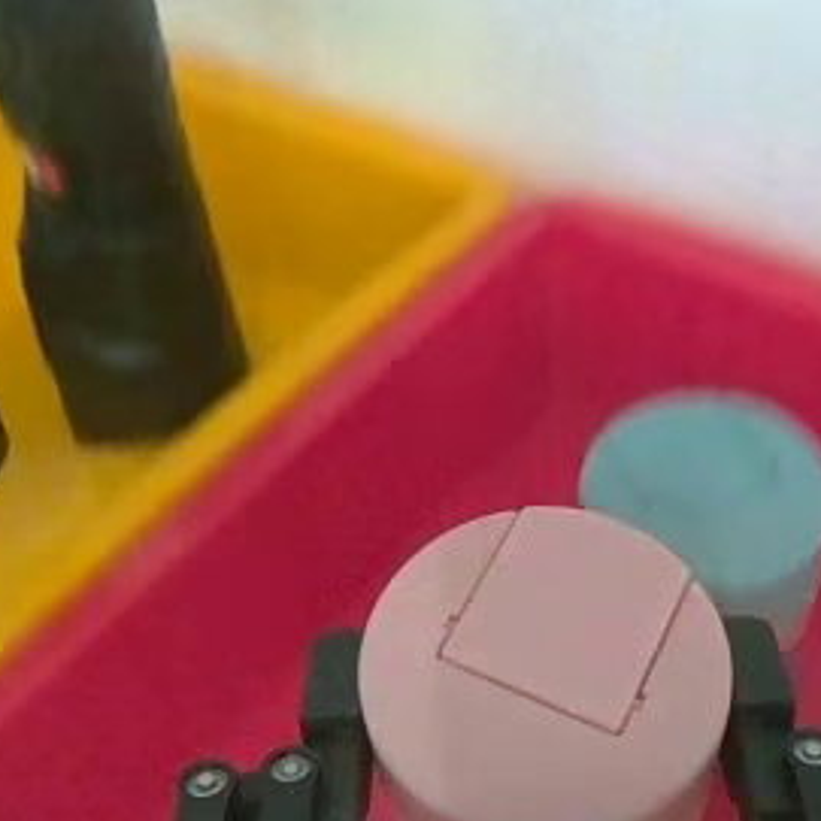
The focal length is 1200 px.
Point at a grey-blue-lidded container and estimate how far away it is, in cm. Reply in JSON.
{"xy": [713, 471], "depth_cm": 23.3}
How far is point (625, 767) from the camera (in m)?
0.135
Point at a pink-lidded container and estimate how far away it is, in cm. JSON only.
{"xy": [543, 652], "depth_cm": 14.4}
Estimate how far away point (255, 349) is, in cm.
38.5
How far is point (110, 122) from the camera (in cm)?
28.7
